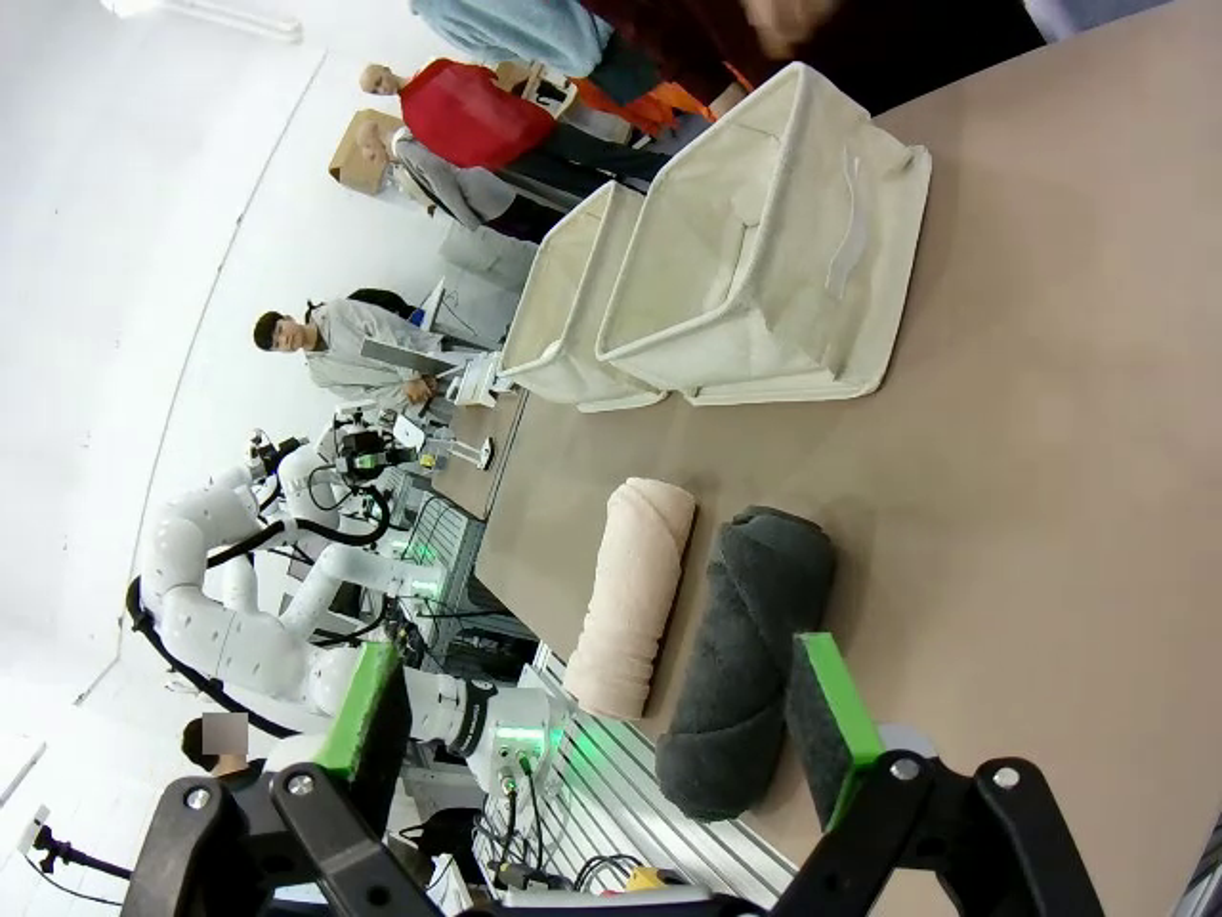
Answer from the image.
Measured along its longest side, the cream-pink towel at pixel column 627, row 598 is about 21.3 cm.
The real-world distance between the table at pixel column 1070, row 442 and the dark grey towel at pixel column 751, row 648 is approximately 22.6 cm.
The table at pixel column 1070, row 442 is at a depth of 31.2 cm.
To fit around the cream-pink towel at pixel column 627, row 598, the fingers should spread 7.5 cm.
